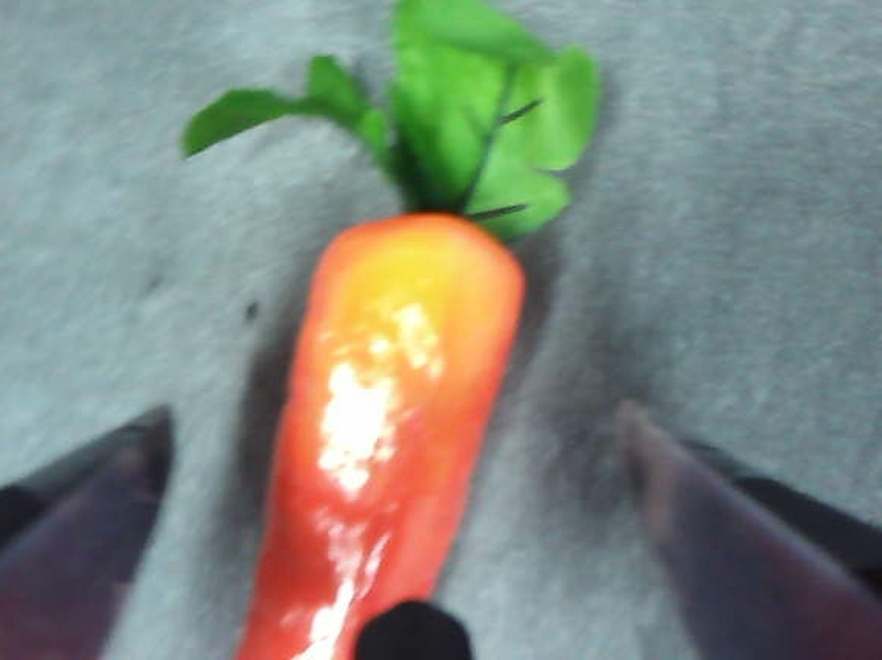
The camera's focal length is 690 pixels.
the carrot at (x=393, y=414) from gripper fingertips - 0.6 inches
